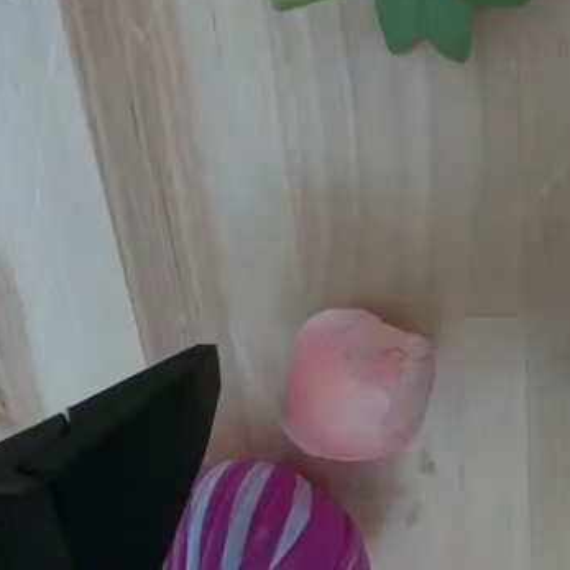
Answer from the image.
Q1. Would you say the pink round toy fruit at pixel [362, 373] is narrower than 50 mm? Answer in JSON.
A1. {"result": true}

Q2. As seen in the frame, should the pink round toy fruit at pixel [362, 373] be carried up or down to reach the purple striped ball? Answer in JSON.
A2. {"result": "down"}

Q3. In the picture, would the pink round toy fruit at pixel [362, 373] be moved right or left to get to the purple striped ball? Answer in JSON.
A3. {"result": "left"}

